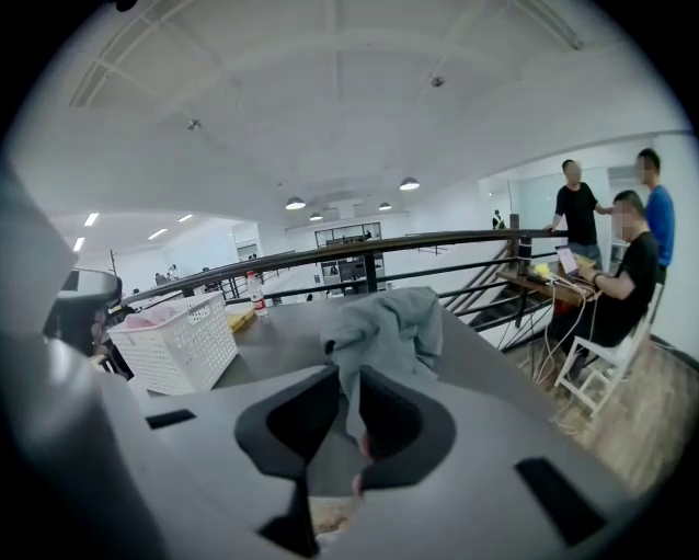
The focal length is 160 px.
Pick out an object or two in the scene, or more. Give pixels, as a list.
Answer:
- grey garment (388,323)

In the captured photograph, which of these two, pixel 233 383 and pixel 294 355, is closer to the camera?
pixel 233 383

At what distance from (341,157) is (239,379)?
5056mm

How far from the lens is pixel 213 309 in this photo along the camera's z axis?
37.9cm

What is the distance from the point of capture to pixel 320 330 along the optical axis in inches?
23.19

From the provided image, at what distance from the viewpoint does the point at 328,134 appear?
9.858 feet

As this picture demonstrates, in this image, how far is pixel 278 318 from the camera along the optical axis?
28.98 inches

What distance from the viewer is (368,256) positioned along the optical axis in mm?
969

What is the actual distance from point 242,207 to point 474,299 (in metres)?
5.849

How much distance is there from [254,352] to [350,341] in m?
0.425

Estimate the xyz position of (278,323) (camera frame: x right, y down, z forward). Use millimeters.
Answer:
(-311, 192, 681)

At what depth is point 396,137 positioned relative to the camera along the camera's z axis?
3.220 metres

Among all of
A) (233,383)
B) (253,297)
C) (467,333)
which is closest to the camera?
(233,383)

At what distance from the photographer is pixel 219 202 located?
116.57 inches

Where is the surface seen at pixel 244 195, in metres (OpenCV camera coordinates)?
(-2.877, -2.342, 3.863)

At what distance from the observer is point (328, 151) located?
11.841ft

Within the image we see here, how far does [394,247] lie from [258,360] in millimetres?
853

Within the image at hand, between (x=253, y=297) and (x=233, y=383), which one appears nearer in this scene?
(x=233, y=383)
